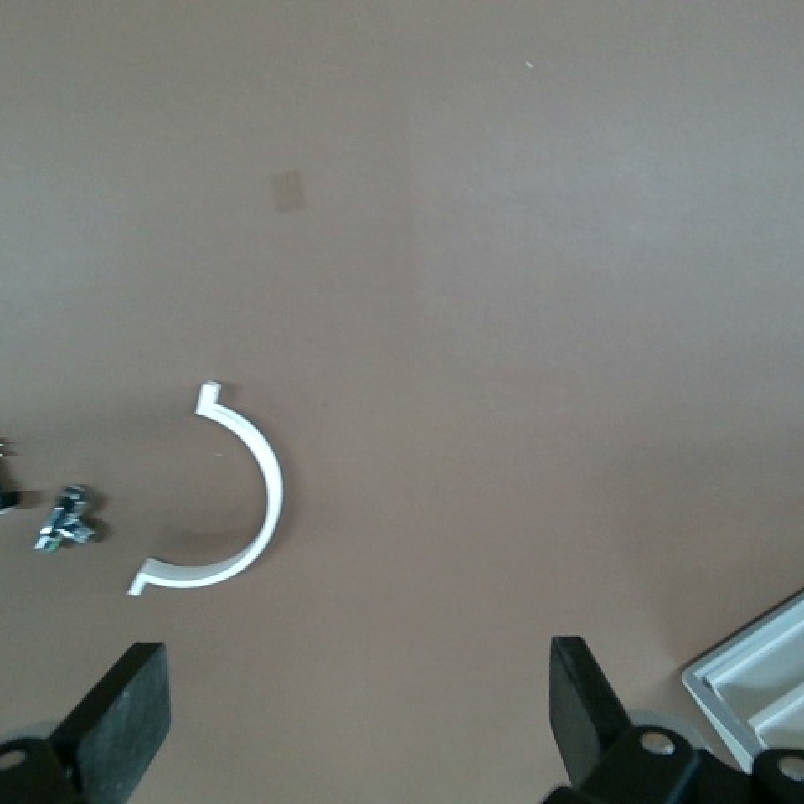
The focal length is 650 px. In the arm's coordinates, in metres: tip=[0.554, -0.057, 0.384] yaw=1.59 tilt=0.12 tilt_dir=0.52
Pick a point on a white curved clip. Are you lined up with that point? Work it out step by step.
White curved clip: at (158, 573)
Where the gripper would land: (364, 393)
Error right in the image ~ -0.181 m
Error up in the image ~ -0.148 m
Image right, in the arm's axes = (cos(yaw), sin(yaw)) = (cos(1.59), sin(1.59)) = (-0.019, 1.000)
Image up, in the arm's axes = (-sin(yaw), cos(yaw)) = (-1.000, -0.019)
Move = error right * image right + error up * image up = -0.181 * (-0.019, 1.000) + (-0.148) * (-1.000, -0.019) = (0.151, -0.178) m
Goal = tip + move = (0.554, -0.057) + (0.151, -0.178) = (0.705, -0.235) m
Length of the move = sqrt(0.151**2 + (-0.178)**2) = 0.233 m
Lined up (within 0.02 m)? 0.233 >= 0.02, so no
